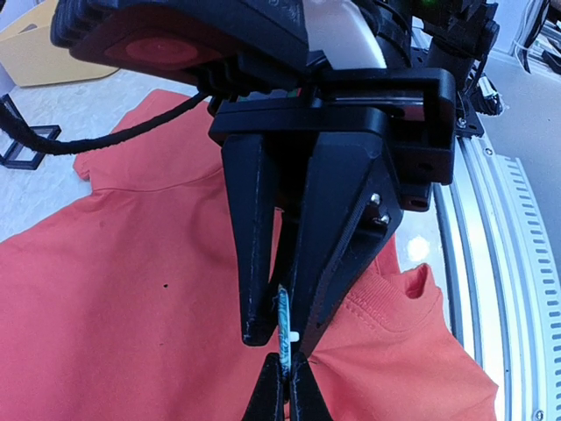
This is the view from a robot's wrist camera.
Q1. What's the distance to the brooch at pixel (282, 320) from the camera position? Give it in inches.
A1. 3.6

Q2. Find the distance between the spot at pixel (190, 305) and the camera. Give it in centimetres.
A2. 21.1

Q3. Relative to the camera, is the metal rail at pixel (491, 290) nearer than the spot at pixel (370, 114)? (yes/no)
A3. no

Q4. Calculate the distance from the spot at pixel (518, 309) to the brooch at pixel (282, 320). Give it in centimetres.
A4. 23.7

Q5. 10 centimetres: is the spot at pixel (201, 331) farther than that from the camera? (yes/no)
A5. yes

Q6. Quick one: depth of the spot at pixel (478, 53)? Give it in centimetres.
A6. 27.0

